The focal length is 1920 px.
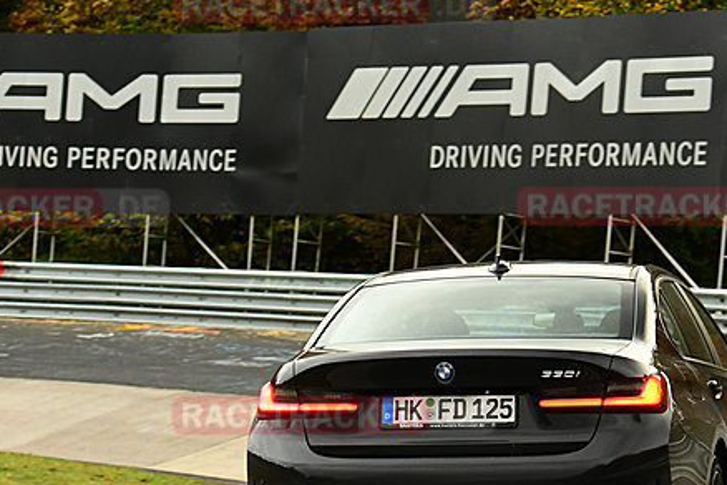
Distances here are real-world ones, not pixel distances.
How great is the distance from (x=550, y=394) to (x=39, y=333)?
20.5m

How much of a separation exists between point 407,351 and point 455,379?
9.3 inches

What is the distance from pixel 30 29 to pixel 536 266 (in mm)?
39011

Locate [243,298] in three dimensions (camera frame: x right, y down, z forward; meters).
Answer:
(-1.75, 0.81, 27.85)

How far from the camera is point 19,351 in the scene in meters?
25.0

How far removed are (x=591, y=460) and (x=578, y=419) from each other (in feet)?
0.56

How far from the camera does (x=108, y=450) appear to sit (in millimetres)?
17947

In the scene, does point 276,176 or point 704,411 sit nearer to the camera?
point 704,411

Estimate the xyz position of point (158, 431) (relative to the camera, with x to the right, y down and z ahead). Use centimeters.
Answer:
(-203, 187, 1897)

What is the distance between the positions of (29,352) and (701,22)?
1047 cm

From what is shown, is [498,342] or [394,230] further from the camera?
[394,230]

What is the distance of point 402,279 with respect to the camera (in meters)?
8.58

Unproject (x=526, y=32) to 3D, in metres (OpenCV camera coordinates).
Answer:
(2.44, -3.14, 28.66)

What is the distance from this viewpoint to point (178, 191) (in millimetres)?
30964

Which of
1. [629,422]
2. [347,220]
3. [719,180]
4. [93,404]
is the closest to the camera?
[629,422]

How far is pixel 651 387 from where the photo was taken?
7.41m

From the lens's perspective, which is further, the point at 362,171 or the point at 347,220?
the point at 347,220

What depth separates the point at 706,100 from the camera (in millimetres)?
26997

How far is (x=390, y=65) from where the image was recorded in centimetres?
2966

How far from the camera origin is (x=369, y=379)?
748 cm

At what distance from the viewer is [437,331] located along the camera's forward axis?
7.84 metres

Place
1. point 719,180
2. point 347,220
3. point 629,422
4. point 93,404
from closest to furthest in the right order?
point 629,422, point 93,404, point 719,180, point 347,220

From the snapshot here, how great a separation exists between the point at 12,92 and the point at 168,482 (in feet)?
57.5
